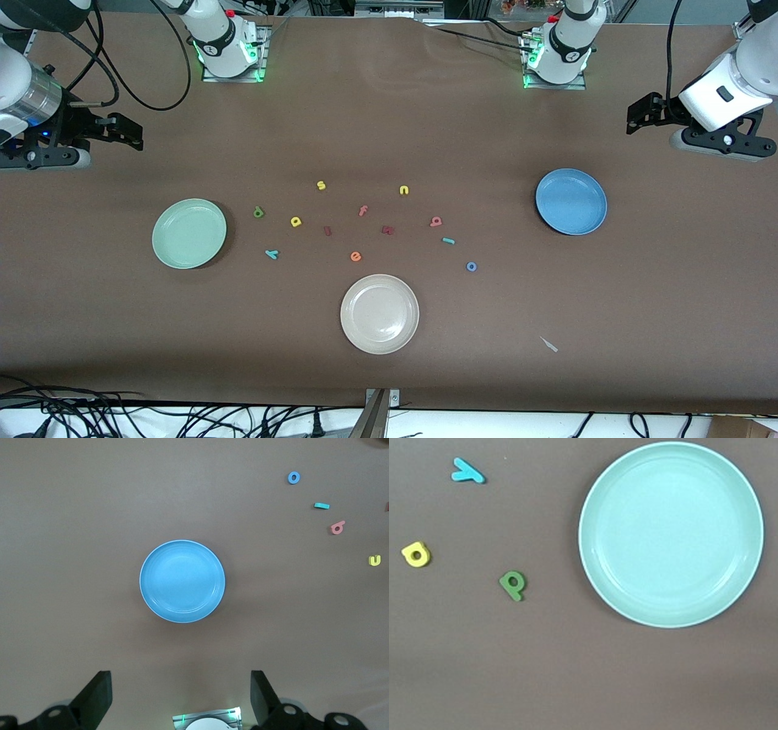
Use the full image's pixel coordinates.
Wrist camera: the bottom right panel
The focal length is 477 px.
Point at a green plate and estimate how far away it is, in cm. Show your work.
Location: (671, 535)
Edge pixels: (578, 535), (764, 535)
Apparent size = 764 − 578 = 186 px
Real size ≈ 19.9 cm
Distance from the camera = focal length × real size / apparent size = 477 × 19.9 / 186 = 51.0 cm
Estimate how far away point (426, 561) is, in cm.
52.6
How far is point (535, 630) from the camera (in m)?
0.556
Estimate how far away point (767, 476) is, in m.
0.520
